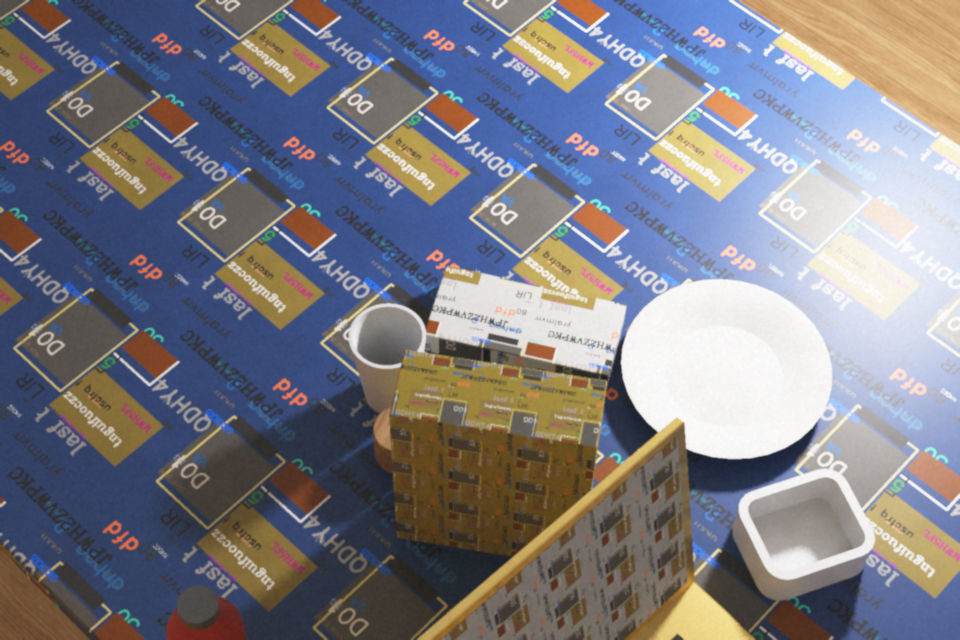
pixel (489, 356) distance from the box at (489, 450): 25 cm
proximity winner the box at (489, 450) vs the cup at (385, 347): the box
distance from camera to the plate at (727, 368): 159 cm
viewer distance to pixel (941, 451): 155 cm
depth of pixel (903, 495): 153 cm
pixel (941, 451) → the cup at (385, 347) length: 50 cm
